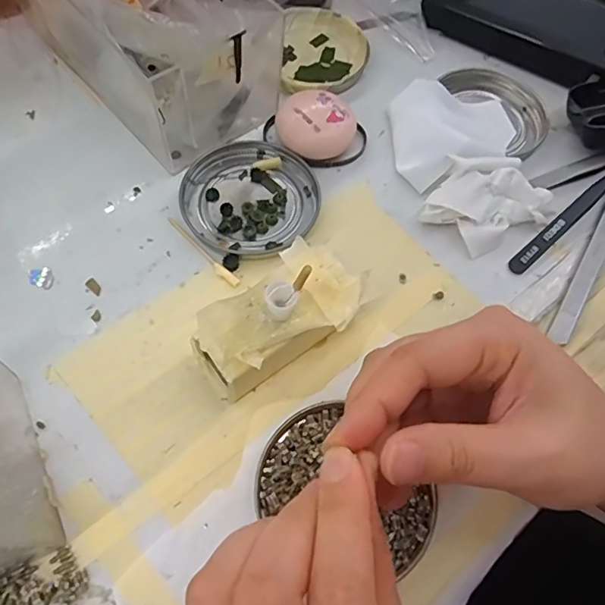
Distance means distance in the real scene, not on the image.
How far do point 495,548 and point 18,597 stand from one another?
0.205 metres

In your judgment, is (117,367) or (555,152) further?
(555,152)

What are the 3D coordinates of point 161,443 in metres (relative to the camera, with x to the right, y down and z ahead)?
(-0.067, 0.066, 0.241)

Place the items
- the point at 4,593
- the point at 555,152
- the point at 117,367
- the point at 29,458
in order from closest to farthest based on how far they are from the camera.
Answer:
the point at 4,593, the point at 29,458, the point at 117,367, the point at 555,152

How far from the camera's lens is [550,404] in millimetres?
185

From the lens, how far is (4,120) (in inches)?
12.85

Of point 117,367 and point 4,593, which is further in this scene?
point 117,367

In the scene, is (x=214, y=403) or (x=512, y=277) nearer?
(x=214, y=403)

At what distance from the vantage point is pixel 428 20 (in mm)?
375

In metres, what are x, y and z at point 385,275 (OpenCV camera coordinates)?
(0.047, -0.015, 0.288)

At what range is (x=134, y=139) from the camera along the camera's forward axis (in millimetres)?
317

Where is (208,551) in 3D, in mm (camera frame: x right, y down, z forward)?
(-41, 107, 221)

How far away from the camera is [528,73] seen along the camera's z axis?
0.370 m

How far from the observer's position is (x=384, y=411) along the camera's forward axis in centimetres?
17.3

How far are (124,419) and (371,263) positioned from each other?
0.155 m

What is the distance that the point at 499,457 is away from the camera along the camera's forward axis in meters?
0.170

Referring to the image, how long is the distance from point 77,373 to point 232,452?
8.7 centimetres

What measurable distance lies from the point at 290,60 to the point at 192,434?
26.6 centimetres

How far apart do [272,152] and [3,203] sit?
160 millimetres

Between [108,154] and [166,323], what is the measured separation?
12.2 centimetres

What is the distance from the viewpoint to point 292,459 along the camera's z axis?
0.765 feet

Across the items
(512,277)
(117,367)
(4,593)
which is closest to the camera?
(4,593)

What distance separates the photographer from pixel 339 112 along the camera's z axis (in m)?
0.310
